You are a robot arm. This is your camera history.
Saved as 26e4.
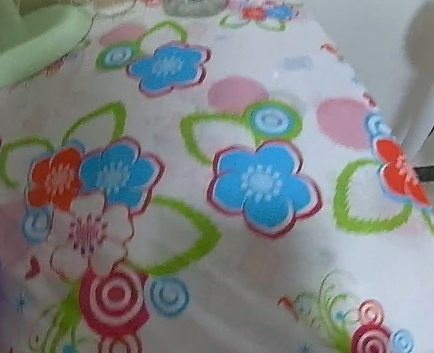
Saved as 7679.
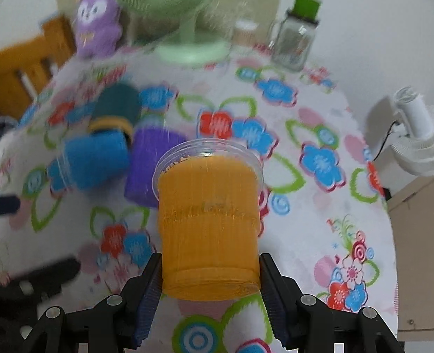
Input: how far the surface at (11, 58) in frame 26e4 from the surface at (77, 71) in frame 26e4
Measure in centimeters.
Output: Around 10.9 cm, point to point.
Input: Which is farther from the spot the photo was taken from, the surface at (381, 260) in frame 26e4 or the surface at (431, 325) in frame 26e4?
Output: The surface at (381, 260) in frame 26e4 is the more distant one.
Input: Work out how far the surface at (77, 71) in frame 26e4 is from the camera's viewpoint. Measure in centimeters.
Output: Estimated at 37.9 cm.
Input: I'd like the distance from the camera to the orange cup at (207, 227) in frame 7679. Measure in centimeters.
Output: 9.6 cm from the camera.
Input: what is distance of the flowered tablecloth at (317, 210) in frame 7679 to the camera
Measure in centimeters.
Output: I'd say 25.2 cm.
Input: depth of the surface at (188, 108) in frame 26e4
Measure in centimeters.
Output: That's 32.0 cm.
